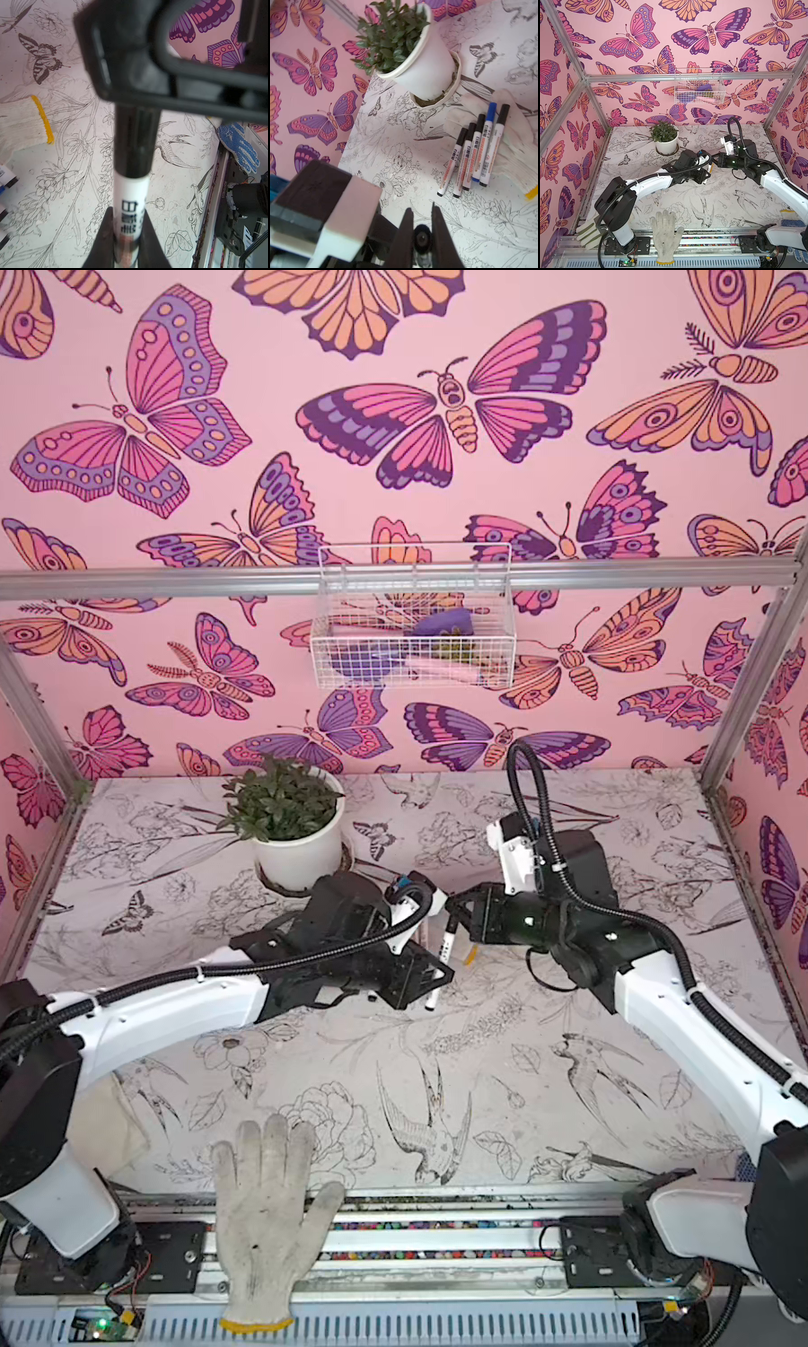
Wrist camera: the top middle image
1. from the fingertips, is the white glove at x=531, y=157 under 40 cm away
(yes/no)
Yes.
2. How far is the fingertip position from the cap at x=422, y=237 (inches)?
I estimate 0.5 in.
